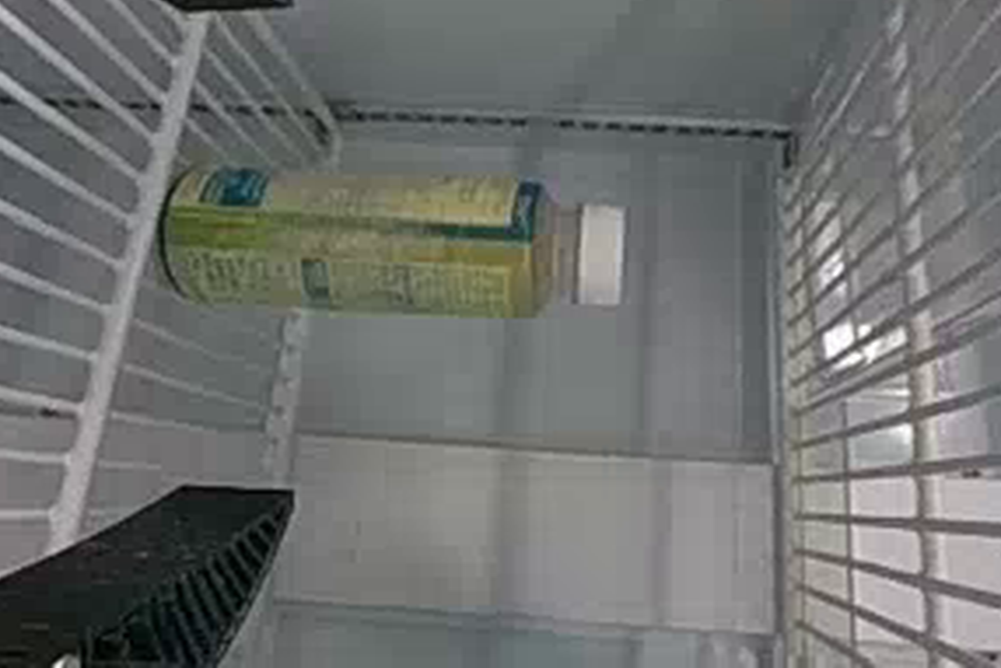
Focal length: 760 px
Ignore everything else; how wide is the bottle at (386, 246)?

5.2 centimetres, roughly.

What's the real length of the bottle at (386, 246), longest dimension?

It's about 17.3 centimetres long.

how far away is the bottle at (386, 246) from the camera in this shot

The camera is 28.1 centimetres from the bottle at (386, 246).

